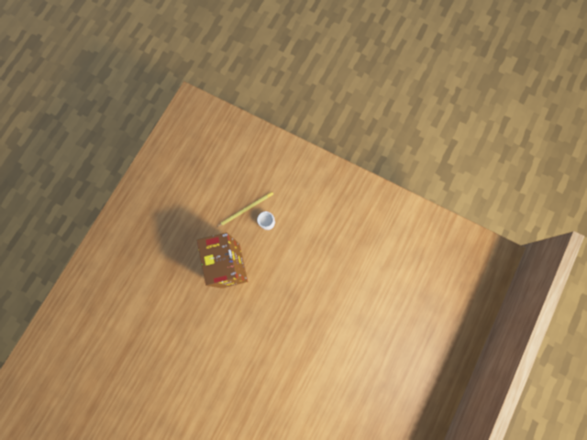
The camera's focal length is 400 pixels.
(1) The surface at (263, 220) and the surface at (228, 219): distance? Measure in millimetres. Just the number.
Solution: 79
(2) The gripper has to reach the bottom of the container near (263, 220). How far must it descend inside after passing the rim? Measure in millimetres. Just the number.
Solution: 27
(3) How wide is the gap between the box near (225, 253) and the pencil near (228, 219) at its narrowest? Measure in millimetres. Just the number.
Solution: 49
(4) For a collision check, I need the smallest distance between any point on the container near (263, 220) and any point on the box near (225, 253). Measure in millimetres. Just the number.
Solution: 60
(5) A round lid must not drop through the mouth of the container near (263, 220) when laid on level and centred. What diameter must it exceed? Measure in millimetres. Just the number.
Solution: 33
